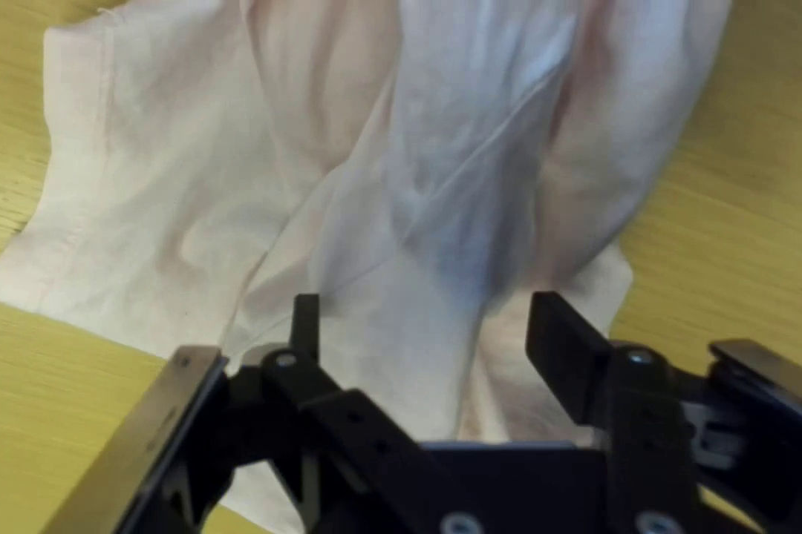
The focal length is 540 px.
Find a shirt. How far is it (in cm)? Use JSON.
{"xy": [155, 216], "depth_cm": 20.1}
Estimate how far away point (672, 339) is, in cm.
23.2
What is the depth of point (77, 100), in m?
0.178
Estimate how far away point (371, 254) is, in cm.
16.6
